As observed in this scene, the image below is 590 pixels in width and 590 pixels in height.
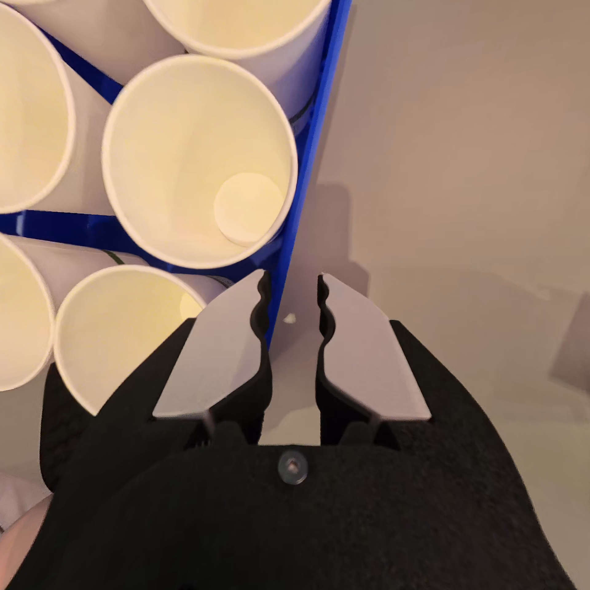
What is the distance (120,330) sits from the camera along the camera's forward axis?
0.151 meters

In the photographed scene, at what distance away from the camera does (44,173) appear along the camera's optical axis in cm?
15.6

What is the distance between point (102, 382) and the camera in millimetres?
140

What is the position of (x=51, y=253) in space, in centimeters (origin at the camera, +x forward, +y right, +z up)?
(14.1, -13.8, 2.3)

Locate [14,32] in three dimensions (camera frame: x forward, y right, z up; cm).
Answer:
(11.2, -12.7, 11.8)

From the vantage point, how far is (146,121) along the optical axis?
0.394ft

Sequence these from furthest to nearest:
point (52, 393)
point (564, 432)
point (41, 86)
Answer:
point (564, 432) > point (52, 393) > point (41, 86)

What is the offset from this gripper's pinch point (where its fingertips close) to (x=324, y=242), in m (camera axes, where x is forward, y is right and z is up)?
(0.079, 0.027, 0.037)

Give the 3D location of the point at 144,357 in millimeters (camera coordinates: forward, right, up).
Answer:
(162, -98, -41)

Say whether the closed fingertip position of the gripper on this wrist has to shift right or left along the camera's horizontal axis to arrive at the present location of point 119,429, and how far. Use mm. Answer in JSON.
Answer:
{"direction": "left", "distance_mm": 40}

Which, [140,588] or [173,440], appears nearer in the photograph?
[140,588]

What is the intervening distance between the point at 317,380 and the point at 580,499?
16.28 inches

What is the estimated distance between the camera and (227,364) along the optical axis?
74 mm

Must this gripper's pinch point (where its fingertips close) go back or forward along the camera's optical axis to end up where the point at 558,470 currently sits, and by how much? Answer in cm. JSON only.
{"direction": "forward", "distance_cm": 12.5}

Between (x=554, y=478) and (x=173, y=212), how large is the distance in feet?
1.483

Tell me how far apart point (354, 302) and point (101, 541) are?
0.299ft

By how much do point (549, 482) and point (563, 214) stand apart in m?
0.285

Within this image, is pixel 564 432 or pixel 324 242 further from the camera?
pixel 564 432

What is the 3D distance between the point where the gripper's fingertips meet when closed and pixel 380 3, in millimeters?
232

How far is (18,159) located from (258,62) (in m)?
0.159

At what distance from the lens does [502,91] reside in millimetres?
195

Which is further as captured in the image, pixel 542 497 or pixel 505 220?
pixel 542 497

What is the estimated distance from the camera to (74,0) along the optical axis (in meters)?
0.108

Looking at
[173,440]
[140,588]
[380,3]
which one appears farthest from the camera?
[380,3]

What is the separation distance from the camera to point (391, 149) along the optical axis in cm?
20.7

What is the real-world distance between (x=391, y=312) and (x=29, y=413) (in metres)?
0.396

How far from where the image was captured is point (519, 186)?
204 millimetres
